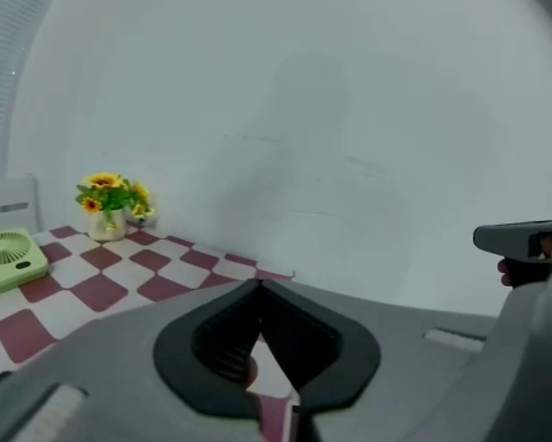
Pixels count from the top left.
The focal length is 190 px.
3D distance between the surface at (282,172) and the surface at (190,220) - 27.9 cm.
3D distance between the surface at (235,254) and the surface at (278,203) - 18.3 cm.
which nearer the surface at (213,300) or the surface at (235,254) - The surface at (213,300).
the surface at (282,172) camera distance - 43.1 cm.
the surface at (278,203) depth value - 45.0 cm.
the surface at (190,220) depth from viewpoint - 48.0 cm.
